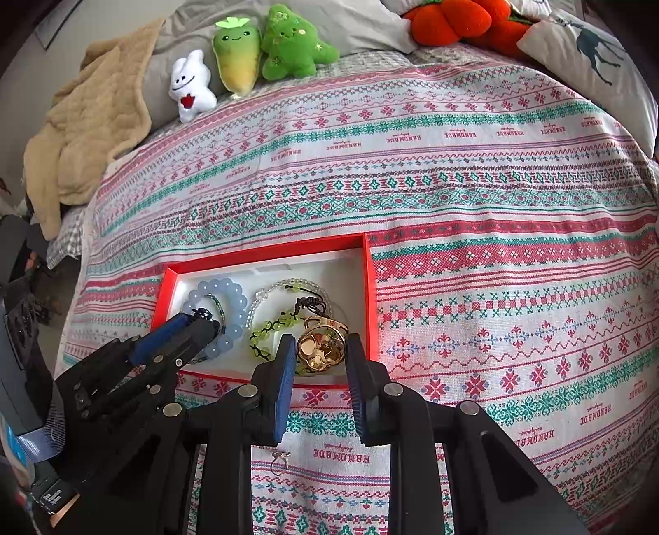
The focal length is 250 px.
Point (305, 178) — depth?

0.259 metres

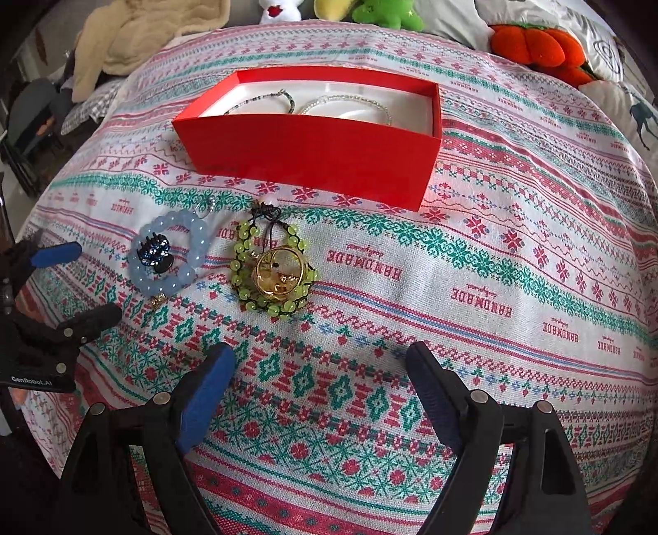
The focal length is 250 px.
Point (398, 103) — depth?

0.154 metres

